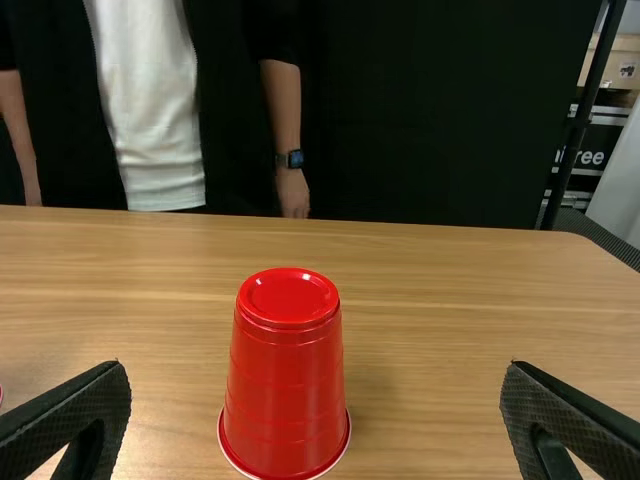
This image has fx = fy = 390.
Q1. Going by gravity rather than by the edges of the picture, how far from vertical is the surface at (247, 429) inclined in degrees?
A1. 8

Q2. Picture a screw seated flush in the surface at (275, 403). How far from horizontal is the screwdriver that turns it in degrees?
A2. 7

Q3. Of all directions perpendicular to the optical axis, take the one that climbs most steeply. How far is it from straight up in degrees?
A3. 26

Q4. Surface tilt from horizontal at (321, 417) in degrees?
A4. 81

